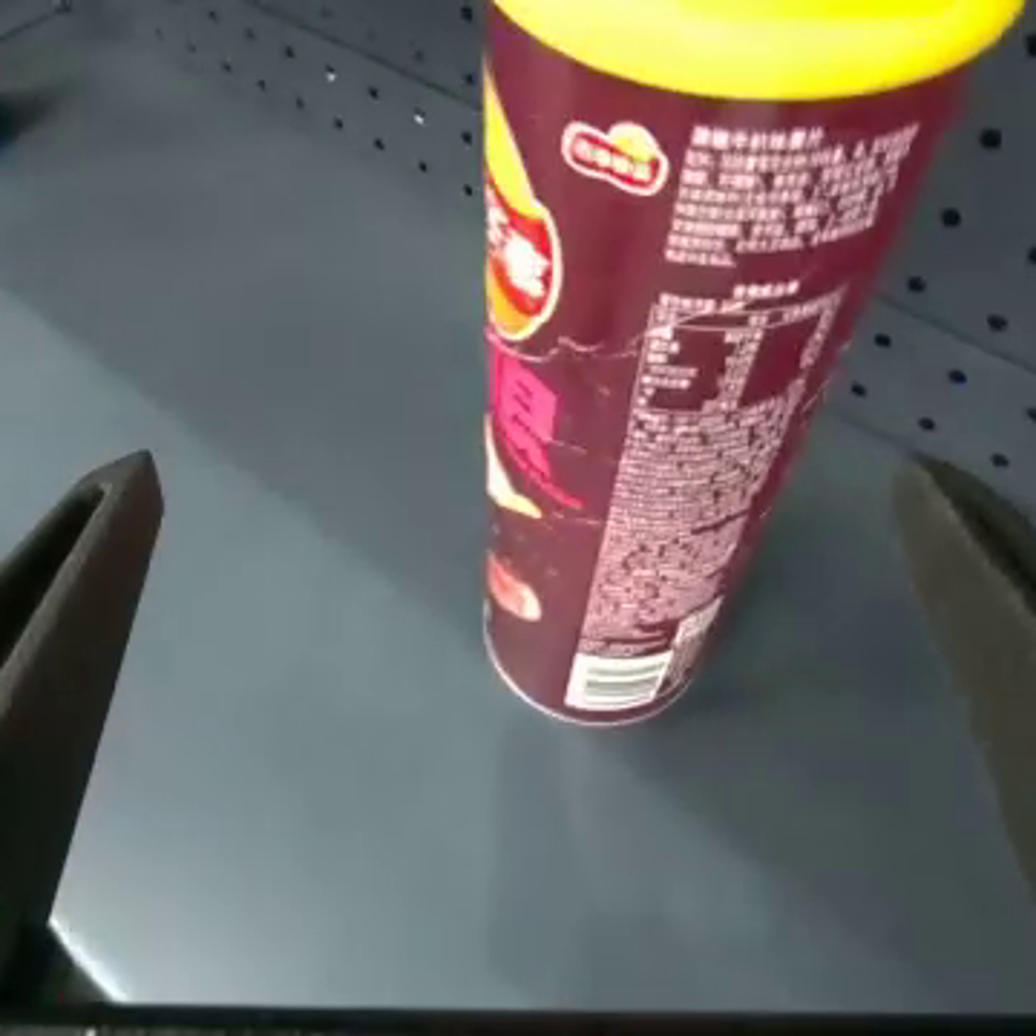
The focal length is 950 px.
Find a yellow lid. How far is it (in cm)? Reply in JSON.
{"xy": [715, 47], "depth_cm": 9.9}
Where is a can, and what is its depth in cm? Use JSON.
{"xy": [715, 128], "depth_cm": 10.8}
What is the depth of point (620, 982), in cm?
23.5
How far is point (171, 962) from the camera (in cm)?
23.6
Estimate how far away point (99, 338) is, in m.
0.36
